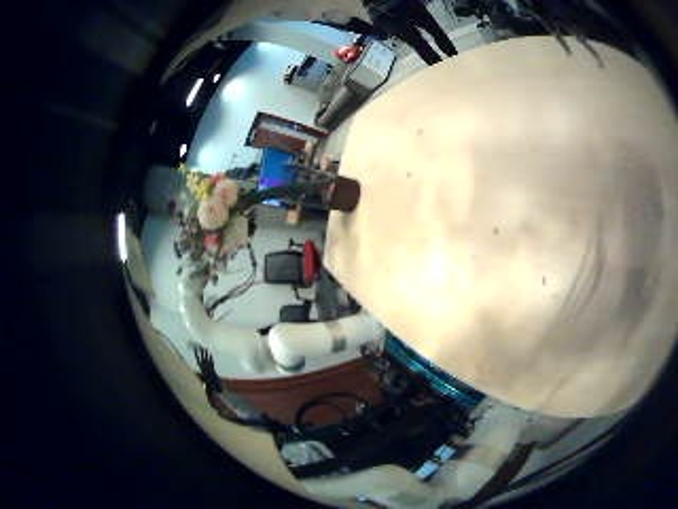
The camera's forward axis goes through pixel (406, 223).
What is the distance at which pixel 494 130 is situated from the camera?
8.96 inches

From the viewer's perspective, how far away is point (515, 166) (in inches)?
8.02

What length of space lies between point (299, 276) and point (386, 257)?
6.663 feet

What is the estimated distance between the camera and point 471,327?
0.727 ft

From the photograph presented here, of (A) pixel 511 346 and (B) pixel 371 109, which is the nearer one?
(A) pixel 511 346

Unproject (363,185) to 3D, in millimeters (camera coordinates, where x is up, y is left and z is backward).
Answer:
(126, 143, -503)

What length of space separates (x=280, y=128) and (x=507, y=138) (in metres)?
4.533

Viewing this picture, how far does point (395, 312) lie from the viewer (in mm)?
344

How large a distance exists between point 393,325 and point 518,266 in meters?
0.307

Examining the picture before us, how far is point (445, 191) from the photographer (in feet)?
0.944

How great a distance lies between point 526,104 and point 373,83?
9.741 ft

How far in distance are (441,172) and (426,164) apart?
4.7 cm

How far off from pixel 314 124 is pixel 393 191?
389.4cm

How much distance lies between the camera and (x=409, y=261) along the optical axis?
13.01 inches

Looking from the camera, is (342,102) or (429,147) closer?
(429,147)

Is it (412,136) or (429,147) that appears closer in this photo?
(429,147)

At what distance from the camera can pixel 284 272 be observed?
1.654 metres

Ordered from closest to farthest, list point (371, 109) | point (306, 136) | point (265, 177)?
1. point (371, 109)
2. point (265, 177)
3. point (306, 136)

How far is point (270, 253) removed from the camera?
5.363ft

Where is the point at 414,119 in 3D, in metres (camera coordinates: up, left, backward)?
(0.274, -0.019, -0.372)

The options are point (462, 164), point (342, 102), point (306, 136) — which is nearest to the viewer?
point (462, 164)

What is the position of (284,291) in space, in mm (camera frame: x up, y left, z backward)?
(-856, 1550, -1604)

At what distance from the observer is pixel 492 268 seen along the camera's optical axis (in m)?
0.216
